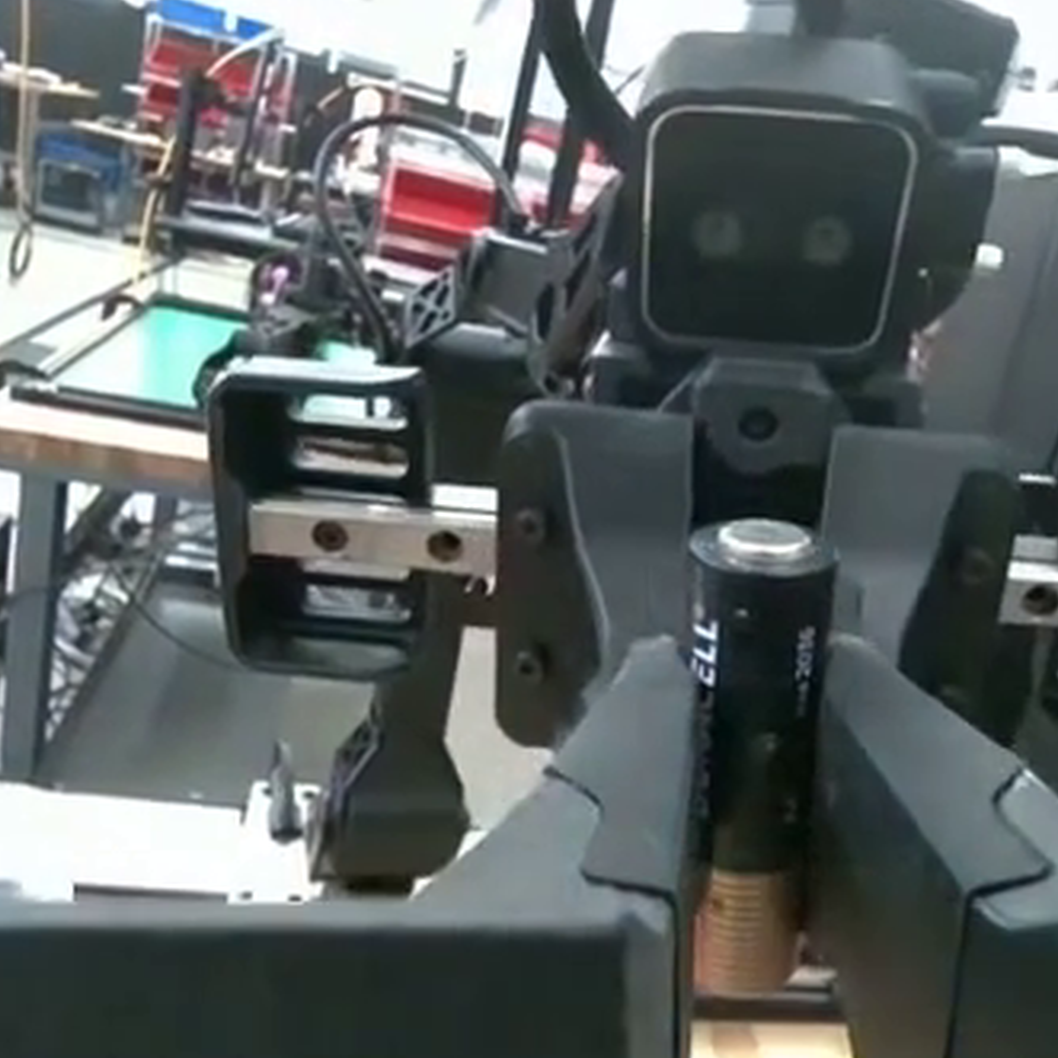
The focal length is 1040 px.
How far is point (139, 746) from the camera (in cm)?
193.8
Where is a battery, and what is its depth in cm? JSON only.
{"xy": [765, 567], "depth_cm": 9.1}
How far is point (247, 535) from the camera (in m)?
0.176
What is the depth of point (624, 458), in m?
0.155
